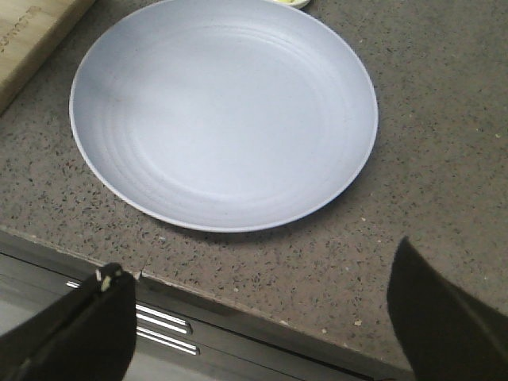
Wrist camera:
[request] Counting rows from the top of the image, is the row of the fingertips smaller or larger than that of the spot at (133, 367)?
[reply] smaller
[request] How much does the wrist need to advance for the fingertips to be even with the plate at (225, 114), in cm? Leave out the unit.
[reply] 22
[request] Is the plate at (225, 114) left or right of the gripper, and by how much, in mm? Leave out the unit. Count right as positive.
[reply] -26
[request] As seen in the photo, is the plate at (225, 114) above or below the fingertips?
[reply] above
